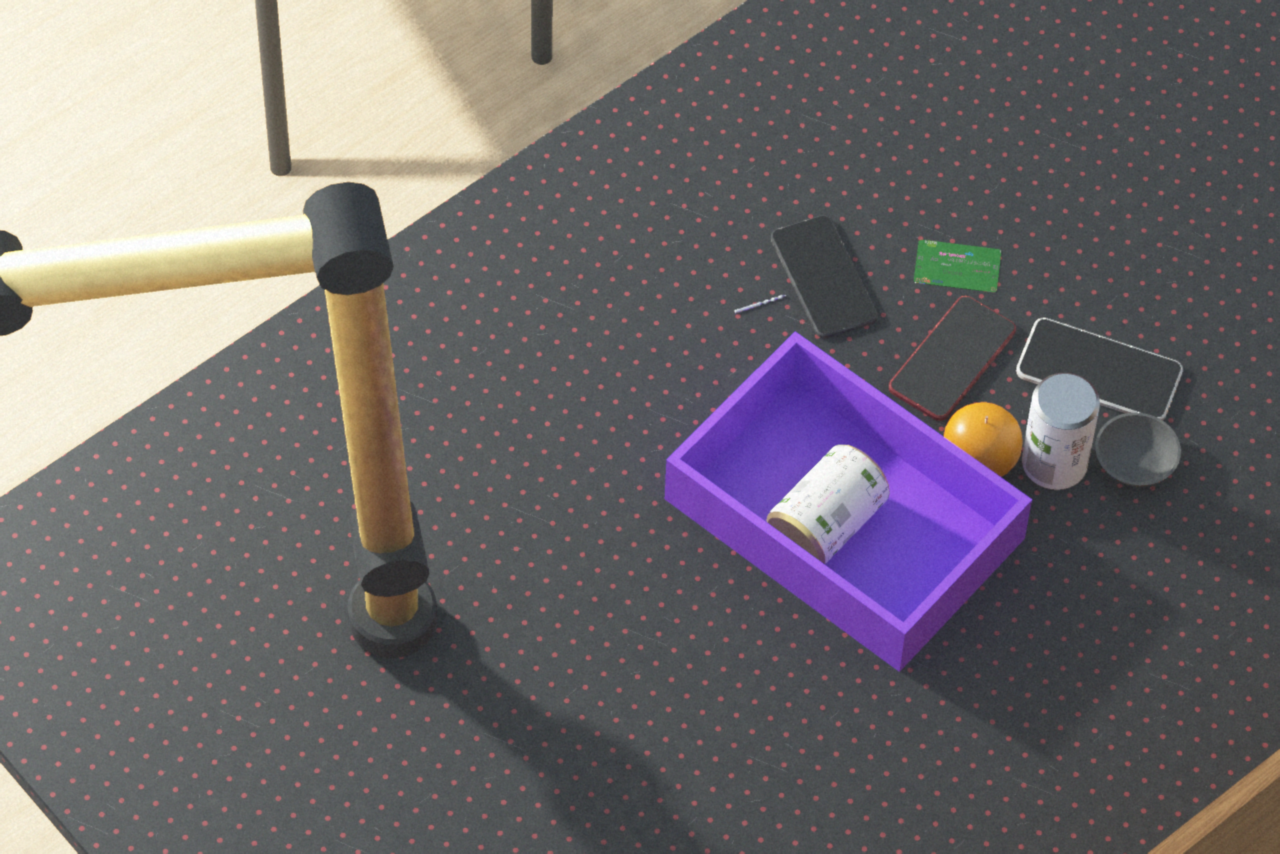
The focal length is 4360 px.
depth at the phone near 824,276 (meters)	4.49
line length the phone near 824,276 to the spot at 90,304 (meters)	1.33
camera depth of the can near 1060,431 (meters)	4.27
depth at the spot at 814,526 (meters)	4.26
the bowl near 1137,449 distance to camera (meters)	4.39
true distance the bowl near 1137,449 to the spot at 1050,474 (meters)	0.11
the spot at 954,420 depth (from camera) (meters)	4.34
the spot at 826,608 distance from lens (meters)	4.27
